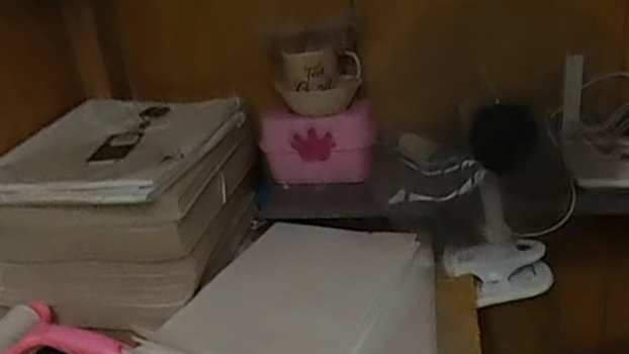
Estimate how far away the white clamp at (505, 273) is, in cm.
81.1
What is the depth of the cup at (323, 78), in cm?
95.2
